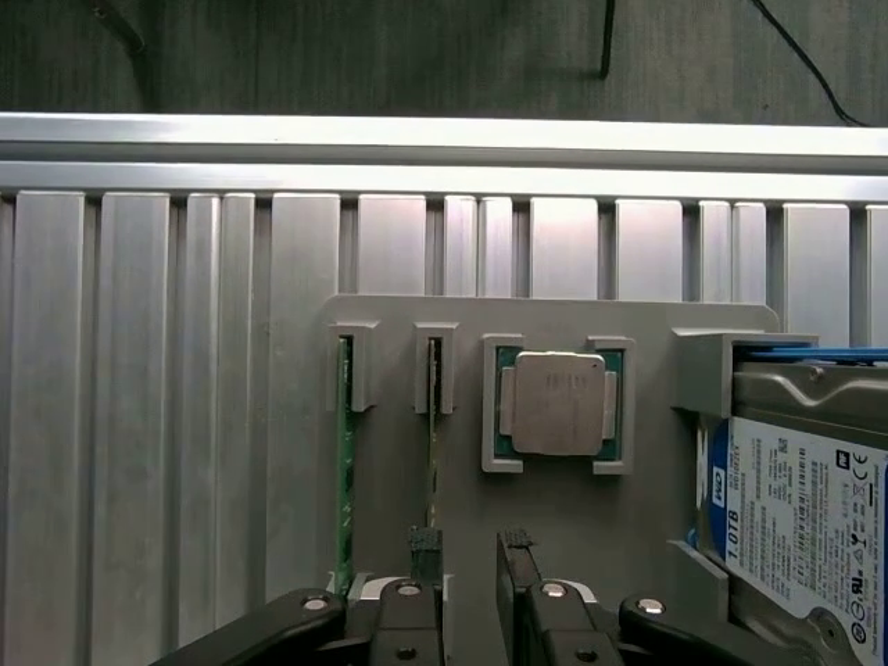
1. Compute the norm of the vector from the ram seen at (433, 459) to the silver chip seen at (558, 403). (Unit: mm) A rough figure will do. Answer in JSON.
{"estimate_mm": 57}
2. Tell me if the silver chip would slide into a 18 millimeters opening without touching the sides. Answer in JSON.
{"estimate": false}
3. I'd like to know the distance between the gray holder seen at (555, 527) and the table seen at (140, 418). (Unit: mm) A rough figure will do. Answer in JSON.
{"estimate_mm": 195}
